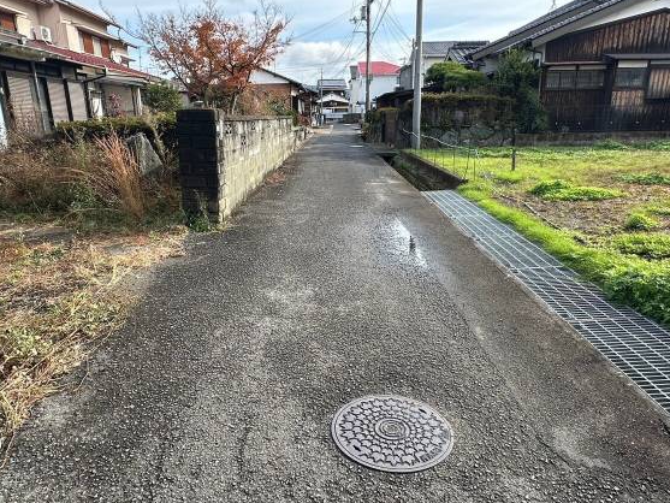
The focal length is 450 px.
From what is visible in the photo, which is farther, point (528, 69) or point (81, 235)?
point (528, 69)

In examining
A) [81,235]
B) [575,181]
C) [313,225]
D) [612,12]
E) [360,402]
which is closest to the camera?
[360,402]

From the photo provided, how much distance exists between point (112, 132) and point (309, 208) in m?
3.49

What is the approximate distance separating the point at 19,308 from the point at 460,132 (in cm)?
1785

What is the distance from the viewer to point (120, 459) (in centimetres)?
216

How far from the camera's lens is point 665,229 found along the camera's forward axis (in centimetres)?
587

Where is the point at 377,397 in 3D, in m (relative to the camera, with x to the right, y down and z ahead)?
(0.25, 0.86, 2.69)

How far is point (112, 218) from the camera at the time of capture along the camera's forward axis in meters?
6.13

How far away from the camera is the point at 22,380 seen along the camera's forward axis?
102 inches

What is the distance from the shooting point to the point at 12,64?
40.2 ft

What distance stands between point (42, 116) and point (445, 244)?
13658 millimetres

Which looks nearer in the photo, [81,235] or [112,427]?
[112,427]

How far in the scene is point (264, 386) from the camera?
2.77m

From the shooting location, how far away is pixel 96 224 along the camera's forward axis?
19.4 ft

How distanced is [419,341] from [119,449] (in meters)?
2.06

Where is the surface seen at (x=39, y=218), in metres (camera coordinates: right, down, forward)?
(-4.11, -0.46, 6.19)

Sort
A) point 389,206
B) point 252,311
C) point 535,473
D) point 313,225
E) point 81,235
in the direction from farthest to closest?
point 389,206
point 313,225
point 81,235
point 252,311
point 535,473

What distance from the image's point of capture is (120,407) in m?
2.53

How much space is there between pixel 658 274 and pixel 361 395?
317 cm

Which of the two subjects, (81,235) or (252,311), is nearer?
(252,311)

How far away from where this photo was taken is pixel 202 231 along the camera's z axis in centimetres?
605

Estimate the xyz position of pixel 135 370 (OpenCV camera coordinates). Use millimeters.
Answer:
(-1282, 759, 2887)

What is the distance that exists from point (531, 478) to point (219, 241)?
4.46 meters
